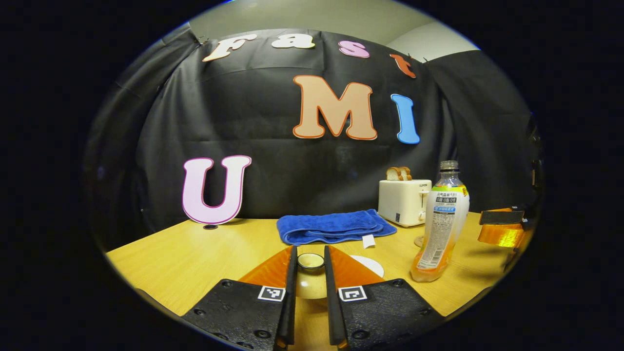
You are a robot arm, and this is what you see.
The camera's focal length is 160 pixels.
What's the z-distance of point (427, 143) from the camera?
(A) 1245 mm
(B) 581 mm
B
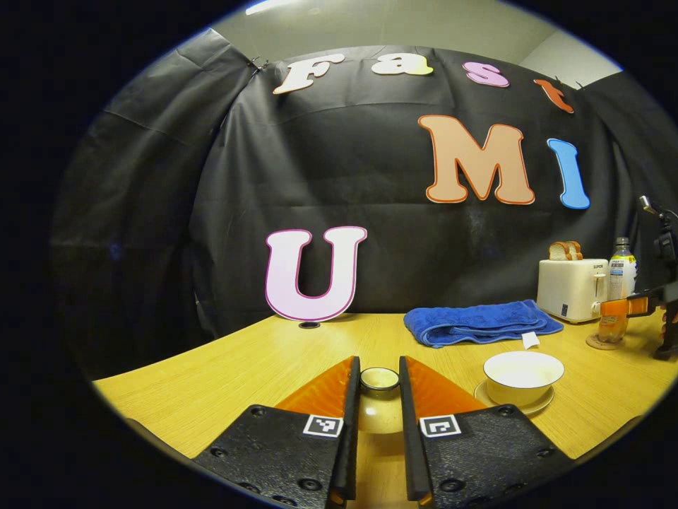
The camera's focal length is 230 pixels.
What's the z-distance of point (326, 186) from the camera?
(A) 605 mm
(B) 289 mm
A
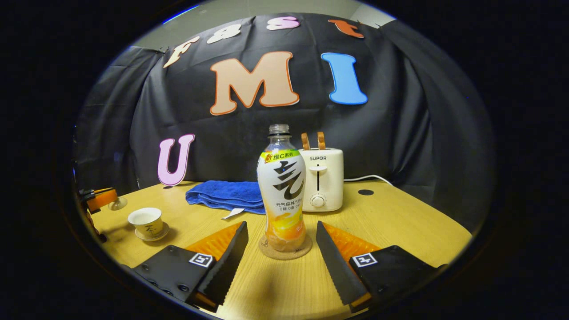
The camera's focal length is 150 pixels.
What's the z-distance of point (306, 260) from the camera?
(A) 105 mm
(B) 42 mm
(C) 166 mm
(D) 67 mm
C
